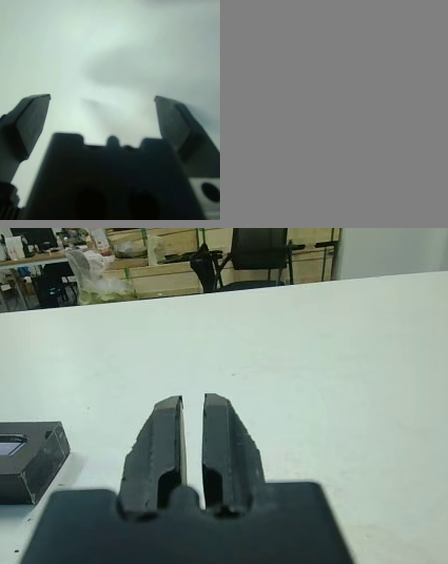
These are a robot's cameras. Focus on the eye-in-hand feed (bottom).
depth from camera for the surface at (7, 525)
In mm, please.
Approx. 160 mm.

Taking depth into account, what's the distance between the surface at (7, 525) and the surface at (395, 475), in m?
Approx. 0.219 m.

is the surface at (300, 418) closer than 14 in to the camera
Yes.

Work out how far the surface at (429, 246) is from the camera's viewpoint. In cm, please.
Approx. 222.3 cm.

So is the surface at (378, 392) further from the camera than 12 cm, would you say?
Yes.

